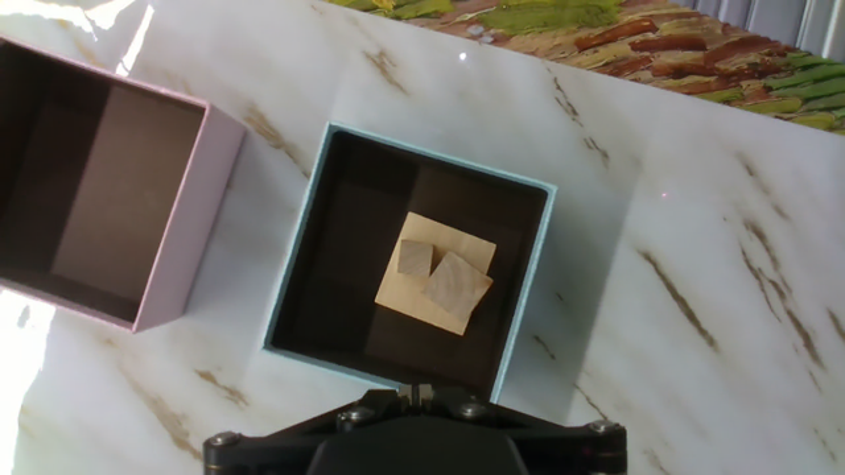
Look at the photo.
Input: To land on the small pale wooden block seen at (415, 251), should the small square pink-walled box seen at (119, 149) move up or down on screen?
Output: down
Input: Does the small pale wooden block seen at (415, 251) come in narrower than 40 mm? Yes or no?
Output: yes
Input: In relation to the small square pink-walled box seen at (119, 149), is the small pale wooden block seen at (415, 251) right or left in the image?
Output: right
